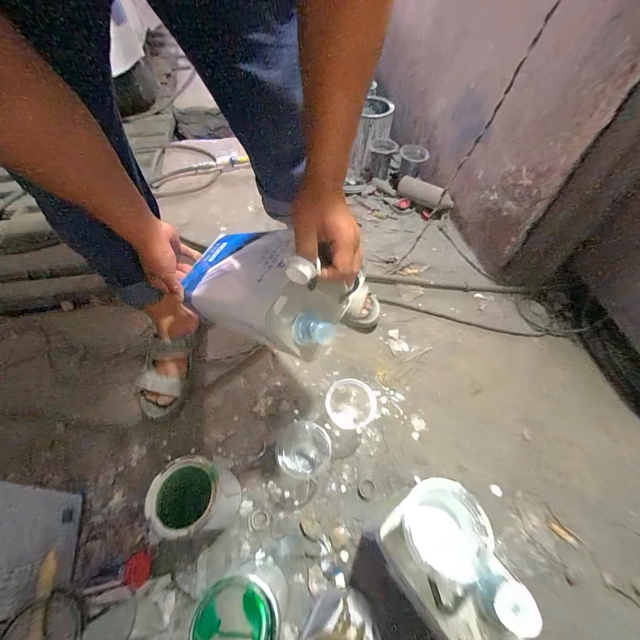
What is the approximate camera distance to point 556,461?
618 mm

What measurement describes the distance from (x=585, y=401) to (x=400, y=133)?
0.989 m

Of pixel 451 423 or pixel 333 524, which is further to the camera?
pixel 451 423

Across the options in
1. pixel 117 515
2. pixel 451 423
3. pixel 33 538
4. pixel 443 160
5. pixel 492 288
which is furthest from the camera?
pixel 443 160

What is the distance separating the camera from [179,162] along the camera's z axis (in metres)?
1.276

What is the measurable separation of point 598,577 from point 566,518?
85 mm

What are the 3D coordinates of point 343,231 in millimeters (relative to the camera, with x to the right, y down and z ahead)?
(25, -96, 330)

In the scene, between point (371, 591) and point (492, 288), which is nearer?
point (371, 591)

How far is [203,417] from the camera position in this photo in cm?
63.7

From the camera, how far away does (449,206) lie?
988mm

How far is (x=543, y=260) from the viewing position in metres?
0.759

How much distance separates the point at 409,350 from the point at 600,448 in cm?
42.4

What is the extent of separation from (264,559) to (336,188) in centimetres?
58.4

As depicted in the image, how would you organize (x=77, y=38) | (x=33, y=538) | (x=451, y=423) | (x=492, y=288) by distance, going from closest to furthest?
1. (x=77, y=38)
2. (x=33, y=538)
3. (x=451, y=423)
4. (x=492, y=288)

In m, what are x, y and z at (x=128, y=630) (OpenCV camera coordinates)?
(-0.292, 0.473, 0.463)

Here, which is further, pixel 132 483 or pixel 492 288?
pixel 492 288

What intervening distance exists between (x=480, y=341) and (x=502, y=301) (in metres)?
0.154

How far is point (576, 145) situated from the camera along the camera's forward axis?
1.935 ft

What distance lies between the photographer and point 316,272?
340mm

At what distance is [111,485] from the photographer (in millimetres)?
574

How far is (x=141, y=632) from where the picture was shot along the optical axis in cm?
47.0

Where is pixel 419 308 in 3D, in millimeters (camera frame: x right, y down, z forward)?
(266, -31, 812)

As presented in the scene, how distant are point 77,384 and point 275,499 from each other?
0.461m
